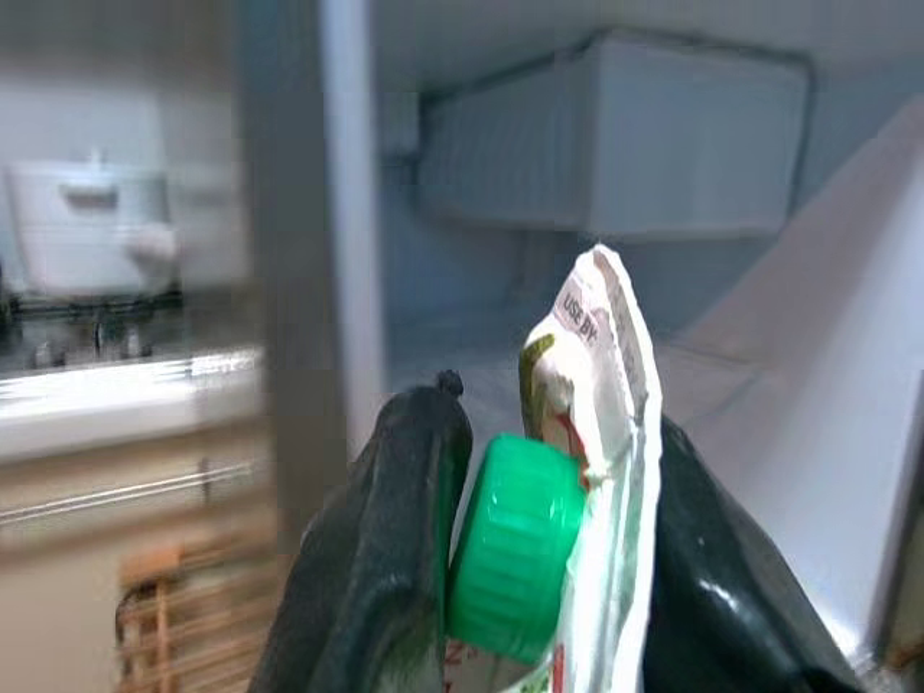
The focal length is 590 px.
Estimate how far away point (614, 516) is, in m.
0.07
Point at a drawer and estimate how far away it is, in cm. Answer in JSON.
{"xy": [607, 137], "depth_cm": 31.8}
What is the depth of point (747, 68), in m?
0.33
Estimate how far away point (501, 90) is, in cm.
34.7
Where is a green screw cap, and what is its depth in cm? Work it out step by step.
Location: (578, 491)
Opposite edges: (491, 652), (540, 443)
Size in pixels = √((540 - 491)² + (652 - 443)²) = 215 px
True size ≈ 2.7 cm
Distance = focal length · true size / size in pixels = 590 · 2.7 / 215 = 7.4 cm
